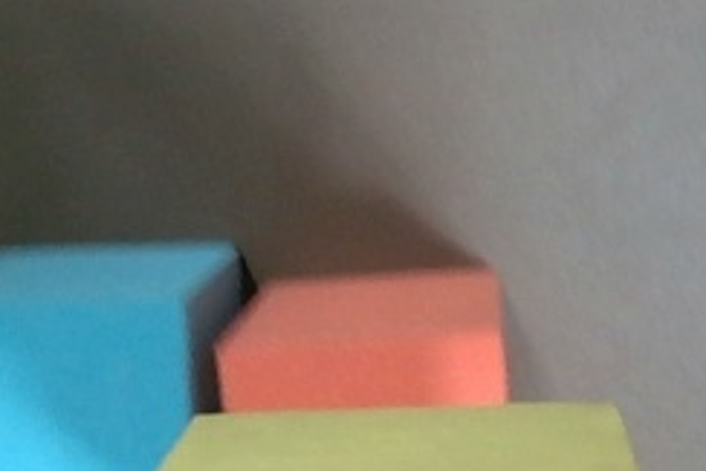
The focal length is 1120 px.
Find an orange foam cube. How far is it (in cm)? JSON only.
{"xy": [412, 336], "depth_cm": 23.2}
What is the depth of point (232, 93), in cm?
28.0
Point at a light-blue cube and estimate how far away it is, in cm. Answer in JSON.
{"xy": [56, 365], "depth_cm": 23.0}
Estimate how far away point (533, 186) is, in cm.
28.5
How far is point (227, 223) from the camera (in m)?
0.28
